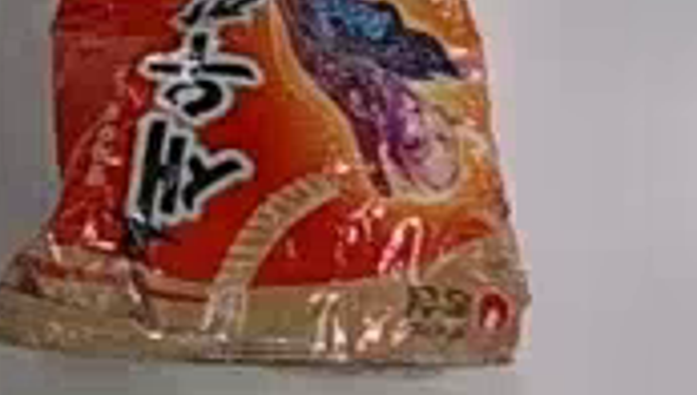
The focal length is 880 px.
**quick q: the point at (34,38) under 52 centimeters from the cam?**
Yes

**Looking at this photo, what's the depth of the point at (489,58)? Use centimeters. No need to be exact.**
41

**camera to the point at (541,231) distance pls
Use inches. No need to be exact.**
15

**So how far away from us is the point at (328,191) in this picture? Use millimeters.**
246

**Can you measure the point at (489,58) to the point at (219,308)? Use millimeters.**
218

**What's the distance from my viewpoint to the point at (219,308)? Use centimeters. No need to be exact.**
24

